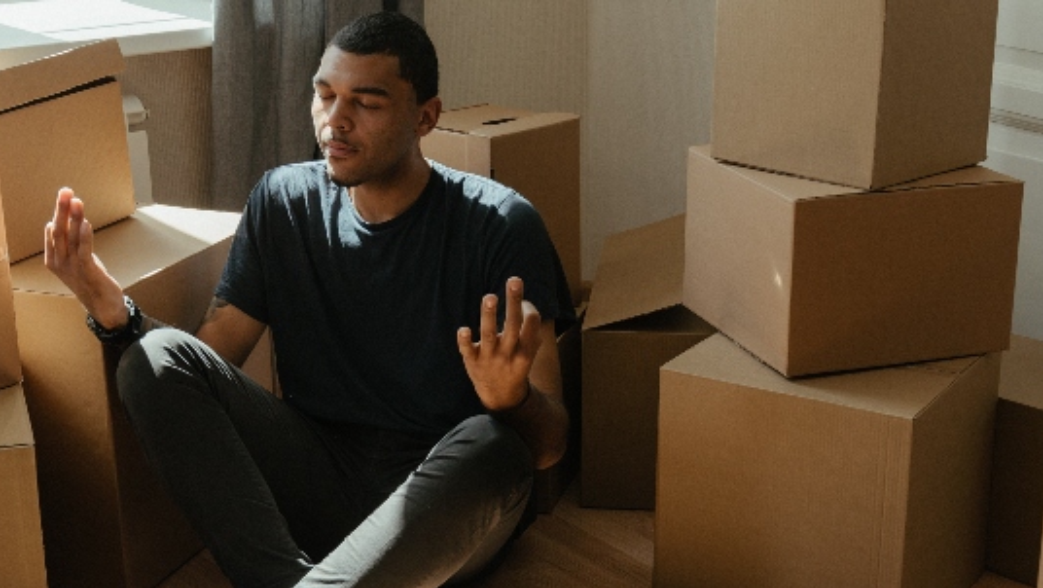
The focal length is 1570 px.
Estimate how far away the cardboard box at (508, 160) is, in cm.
254.9
